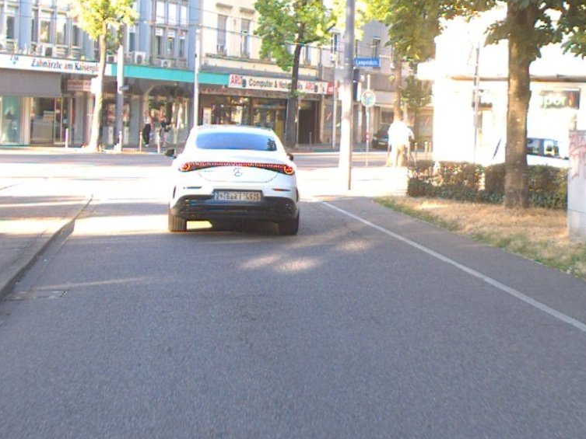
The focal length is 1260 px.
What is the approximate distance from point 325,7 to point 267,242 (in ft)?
193

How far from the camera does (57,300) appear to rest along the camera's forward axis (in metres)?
11.1

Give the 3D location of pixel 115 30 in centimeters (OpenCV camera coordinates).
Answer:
(-928, -948, 6631)

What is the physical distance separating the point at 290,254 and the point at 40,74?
4473 centimetres

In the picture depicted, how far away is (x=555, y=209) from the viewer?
67.2ft

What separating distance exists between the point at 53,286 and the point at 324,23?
6093cm

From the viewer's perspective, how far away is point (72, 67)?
59.0 meters

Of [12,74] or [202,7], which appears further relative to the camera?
[202,7]

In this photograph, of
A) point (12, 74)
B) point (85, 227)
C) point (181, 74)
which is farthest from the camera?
point (181, 74)

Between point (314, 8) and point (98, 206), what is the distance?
174 feet

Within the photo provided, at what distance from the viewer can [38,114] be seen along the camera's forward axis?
68.3 m

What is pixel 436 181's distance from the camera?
26.6 meters

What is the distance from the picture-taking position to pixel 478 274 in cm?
1296

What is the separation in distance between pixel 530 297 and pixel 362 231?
706 cm

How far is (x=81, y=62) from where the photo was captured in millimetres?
59531

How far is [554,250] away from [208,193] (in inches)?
179

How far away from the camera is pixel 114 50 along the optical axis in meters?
65.0

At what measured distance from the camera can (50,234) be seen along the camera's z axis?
1620 cm

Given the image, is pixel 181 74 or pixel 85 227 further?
pixel 181 74

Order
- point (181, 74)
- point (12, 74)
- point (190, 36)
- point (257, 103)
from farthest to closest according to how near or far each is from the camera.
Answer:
point (257, 103)
point (190, 36)
point (181, 74)
point (12, 74)

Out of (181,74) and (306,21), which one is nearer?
(181,74)

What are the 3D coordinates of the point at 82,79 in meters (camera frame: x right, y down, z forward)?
(-10.18, -6.48, 61.33)

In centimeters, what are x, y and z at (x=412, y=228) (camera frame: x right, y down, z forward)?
(180, 12, 1903)
